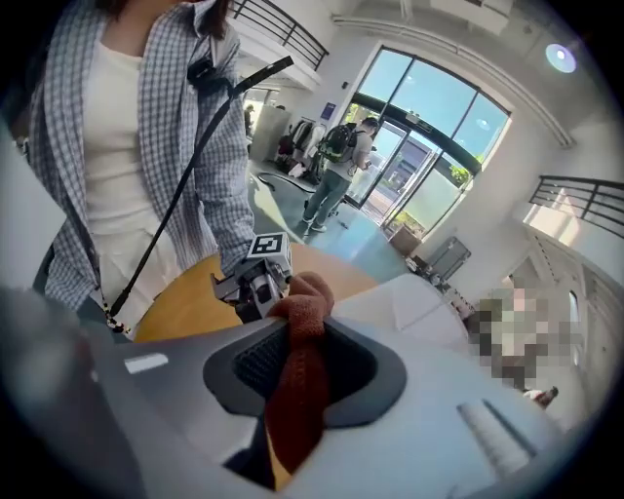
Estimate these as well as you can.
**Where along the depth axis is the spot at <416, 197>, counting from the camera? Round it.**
2.9 m

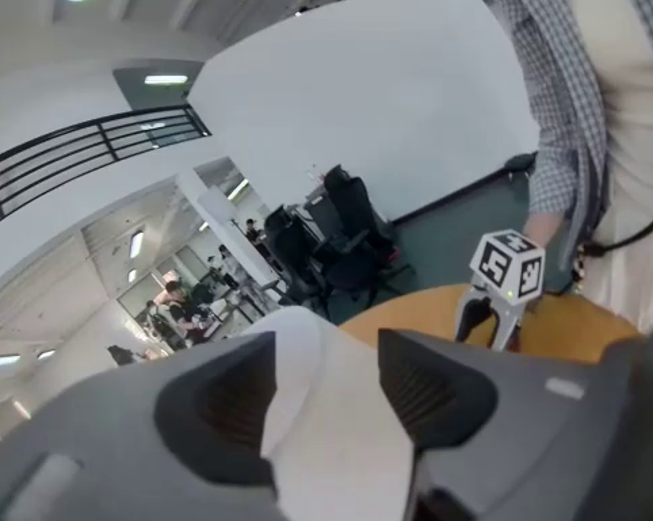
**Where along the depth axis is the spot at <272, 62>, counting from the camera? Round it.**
1.7 m

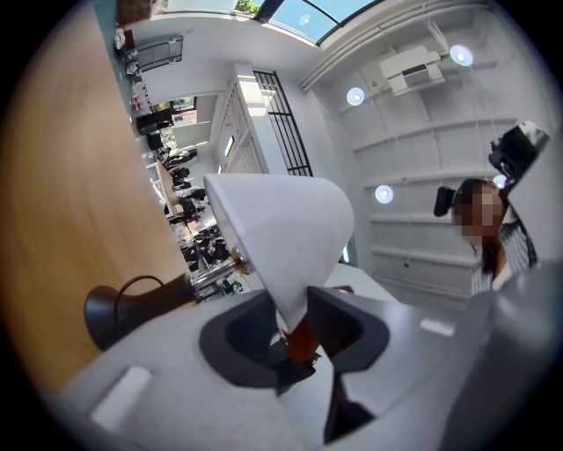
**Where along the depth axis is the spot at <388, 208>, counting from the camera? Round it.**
4.1 m

